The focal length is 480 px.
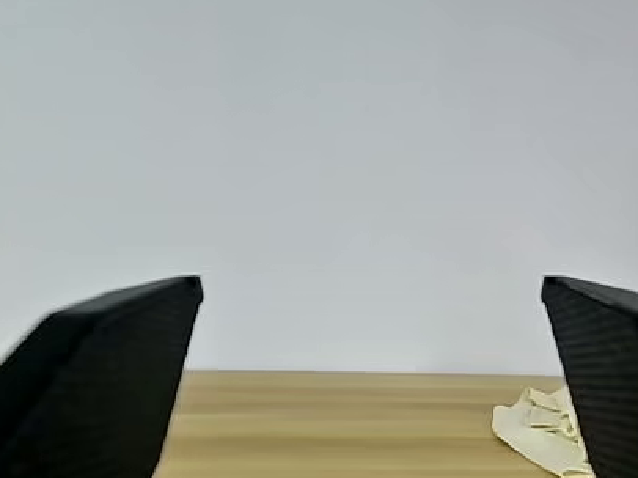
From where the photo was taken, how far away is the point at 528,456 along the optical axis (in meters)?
0.492

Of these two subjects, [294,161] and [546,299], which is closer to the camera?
[546,299]

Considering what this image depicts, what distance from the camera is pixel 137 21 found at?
0.626 metres

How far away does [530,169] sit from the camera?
69.3 centimetres

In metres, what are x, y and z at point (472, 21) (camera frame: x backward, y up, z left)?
(-0.666, 0.299, -0.211)

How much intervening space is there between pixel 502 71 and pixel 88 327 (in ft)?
2.362

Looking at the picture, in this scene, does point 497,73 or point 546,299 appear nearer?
point 546,299

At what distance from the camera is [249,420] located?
0.567 meters

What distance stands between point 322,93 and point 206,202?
21.5cm

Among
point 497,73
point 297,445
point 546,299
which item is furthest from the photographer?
point 497,73

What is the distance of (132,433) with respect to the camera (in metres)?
0.074

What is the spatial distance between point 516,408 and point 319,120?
1.502ft

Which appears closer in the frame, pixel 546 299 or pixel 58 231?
pixel 546 299

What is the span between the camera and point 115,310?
0.069 meters

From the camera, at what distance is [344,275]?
67.2 centimetres

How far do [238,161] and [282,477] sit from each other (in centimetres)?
39.3

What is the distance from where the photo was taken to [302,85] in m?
0.648

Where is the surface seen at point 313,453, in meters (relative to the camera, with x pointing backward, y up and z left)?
(-0.497, -0.227, 0.006)

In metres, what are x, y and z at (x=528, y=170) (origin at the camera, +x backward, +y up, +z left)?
(-0.693, 0.099, -0.304)

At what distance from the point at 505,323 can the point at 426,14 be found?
45.1 cm

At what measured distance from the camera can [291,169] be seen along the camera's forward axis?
653mm

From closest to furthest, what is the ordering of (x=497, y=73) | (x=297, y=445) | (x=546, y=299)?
(x=546, y=299) → (x=297, y=445) → (x=497, y=73)

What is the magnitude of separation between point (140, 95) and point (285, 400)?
44.2 centimetres
